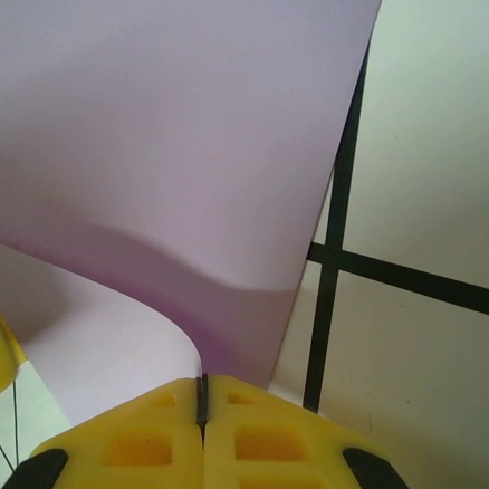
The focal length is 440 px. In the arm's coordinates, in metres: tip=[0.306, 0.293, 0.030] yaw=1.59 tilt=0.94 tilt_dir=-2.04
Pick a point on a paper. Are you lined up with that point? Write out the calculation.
Paper: at (161, 107)
Where the gripper would land if lowered straight down: (260, 381)
Gap right in the picture ≈ -0.026 m
Gap up in the picture ≈ 0.067 m
Picture right, in the arm's axes = (cos(yaw), sin(yaw)) = (cos(1.59), sin(1.59)) = (-0.019, 1.000)
Picture up, in the arm's axes = (-sin(yaw), cos(yaw)) = (-1.000, -0.019)
Move = gap right * picture right + gap up * picture up = -0.026 * (-0.019, 1.000) + 0.067 * (-1.000, -0.019) = (-0.067, -0.027) m
New position = tip + move = (0.306, 0.293) + (-0.067, -0.027) = (0.239, 0.266) m
Distance to move = sqrt((-0.067)^2 + (-0.027)^2) = 0.072 m
Lined up (within 0.02 m)? 0.072 >= 0.02, so no
